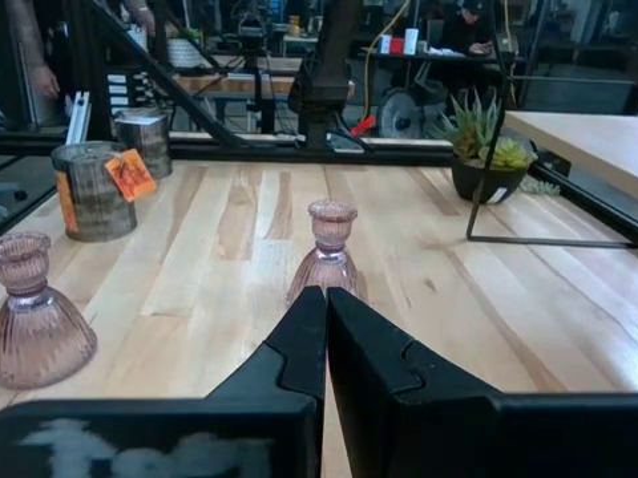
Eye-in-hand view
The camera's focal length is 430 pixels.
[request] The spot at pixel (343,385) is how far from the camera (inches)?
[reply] Somewhere near 3.5 in.
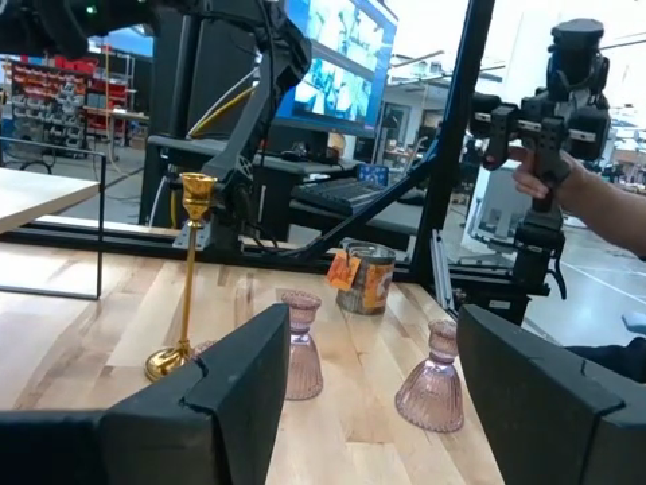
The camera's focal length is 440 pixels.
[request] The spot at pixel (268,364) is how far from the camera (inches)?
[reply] Somewhere near 3.3 in.
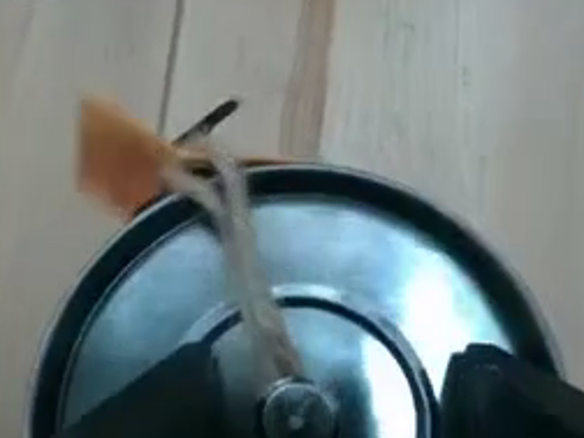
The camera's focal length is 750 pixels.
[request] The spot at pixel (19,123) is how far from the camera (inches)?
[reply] Somewhere near 8.2 in.
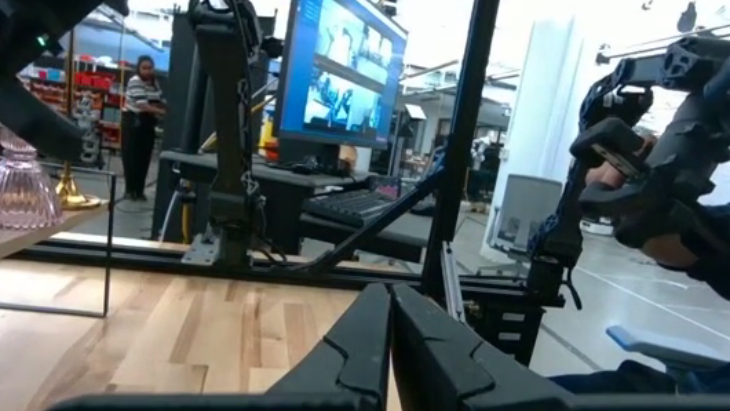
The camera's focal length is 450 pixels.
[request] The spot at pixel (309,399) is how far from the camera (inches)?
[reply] Somewhere near 1.4 in.
